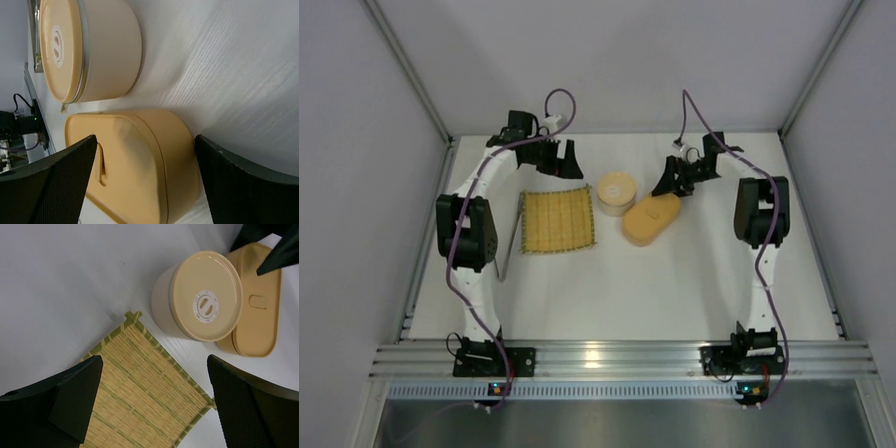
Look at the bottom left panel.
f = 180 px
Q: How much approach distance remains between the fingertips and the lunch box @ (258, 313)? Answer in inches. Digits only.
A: 5.8
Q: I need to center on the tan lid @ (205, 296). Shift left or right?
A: right
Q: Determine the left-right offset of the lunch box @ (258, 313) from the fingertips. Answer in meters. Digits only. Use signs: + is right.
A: 0.176
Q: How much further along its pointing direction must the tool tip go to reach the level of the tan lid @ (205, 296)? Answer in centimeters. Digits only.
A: 10.9
